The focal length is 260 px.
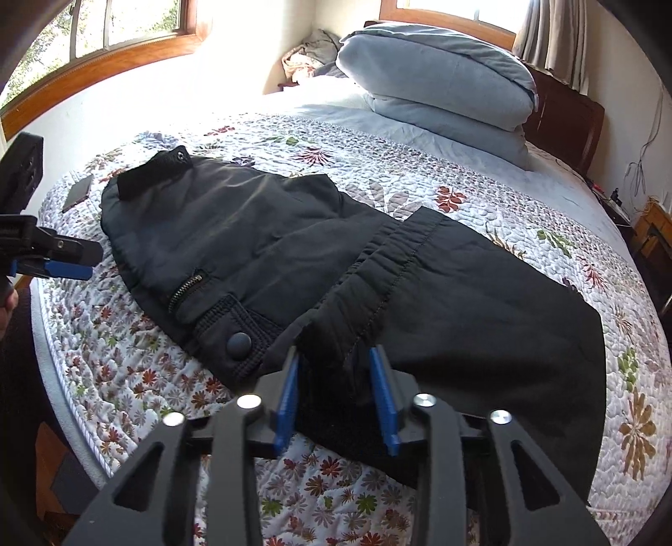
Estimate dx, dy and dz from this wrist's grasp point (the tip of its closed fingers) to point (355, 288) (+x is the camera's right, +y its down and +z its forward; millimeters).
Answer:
(11, -35, 24)

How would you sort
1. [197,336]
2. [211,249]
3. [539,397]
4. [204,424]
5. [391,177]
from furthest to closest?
[391,177] > [211,249] > [197,336] > [539,397] > [204,424]

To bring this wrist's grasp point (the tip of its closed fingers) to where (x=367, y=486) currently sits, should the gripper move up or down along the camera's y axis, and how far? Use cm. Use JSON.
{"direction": "down", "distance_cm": 9.0}

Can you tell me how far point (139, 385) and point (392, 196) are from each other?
16.41 inches

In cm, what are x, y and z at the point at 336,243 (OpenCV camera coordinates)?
(0.0, -3.6, 21.5)

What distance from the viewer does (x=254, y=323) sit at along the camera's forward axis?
0.161 meters

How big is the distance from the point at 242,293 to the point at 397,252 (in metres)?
0.116

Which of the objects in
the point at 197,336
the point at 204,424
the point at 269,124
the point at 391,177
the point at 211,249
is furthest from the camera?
the point at 269,124

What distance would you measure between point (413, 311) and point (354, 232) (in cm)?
10.6

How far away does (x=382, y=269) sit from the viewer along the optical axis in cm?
16.9

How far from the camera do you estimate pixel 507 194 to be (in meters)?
0.462

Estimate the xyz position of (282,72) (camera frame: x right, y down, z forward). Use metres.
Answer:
(-0.421, -1.663, 1.450)

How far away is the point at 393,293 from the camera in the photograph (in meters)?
0.157

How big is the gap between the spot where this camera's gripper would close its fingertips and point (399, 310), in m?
0.047

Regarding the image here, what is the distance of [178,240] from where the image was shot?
20.9cm

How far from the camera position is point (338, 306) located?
5.52 inches

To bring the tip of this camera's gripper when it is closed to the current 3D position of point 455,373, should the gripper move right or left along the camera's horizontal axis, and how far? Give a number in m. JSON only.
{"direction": "right", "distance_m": 0.065}

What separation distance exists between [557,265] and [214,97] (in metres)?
1.847

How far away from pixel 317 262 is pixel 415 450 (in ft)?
0.505

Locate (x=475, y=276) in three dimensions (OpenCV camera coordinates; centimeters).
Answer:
(10.5, -0.8, 17.4)

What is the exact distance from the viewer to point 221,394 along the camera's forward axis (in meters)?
0.160

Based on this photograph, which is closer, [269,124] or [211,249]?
[211,249]

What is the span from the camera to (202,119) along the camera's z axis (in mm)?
633

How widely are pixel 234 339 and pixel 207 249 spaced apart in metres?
0.091

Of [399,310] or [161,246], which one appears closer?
[399,310]

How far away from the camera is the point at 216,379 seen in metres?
0.166
